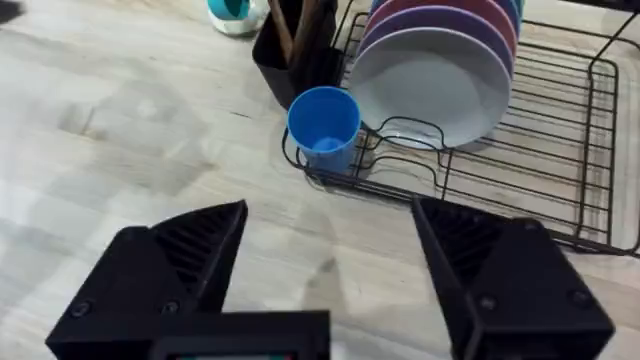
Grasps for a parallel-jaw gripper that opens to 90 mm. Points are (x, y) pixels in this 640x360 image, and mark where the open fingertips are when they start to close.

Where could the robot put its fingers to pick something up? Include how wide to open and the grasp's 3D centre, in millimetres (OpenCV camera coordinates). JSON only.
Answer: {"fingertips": [[284, 136], [366, 126]], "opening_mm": 90, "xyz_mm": [1, -48, 400]}

